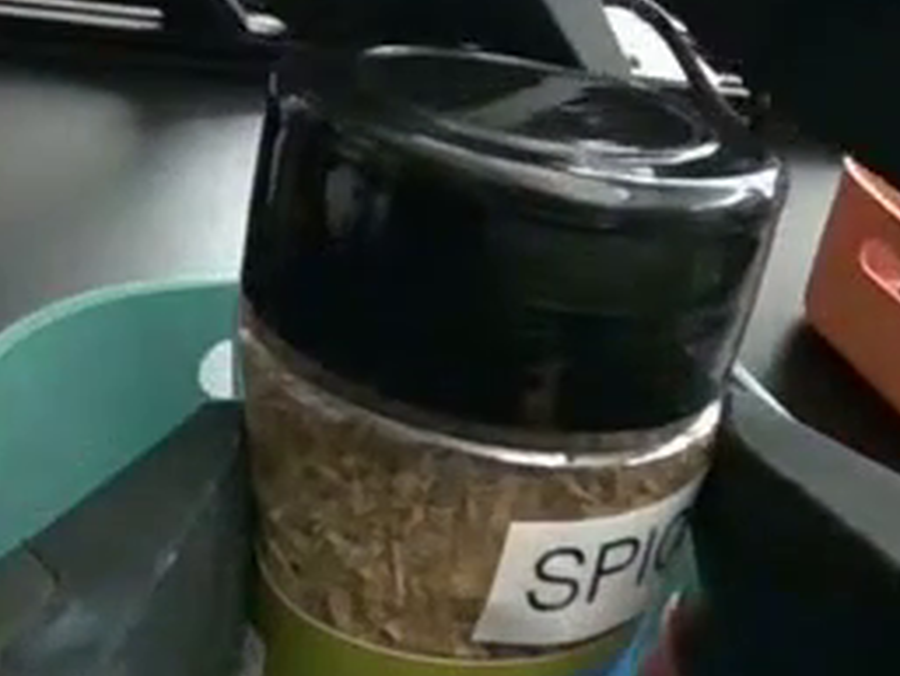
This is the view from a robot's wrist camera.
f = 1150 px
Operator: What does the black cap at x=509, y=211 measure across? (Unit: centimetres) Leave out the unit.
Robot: 4.0
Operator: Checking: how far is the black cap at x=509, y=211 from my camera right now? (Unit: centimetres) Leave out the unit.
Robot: 8.1
